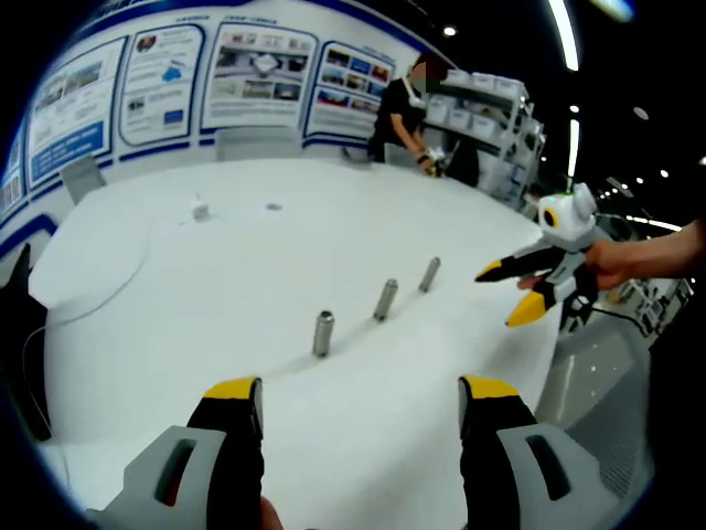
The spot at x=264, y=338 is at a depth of 22.6 centimetres.
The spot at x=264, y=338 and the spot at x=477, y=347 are 26.6 centimetres apart.
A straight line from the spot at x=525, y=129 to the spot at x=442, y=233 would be 278.3 centimetres long.
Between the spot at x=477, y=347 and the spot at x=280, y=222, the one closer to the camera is the spot at x=477, y=347.
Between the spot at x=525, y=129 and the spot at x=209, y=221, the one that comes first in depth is the spot at x=209, y=221.
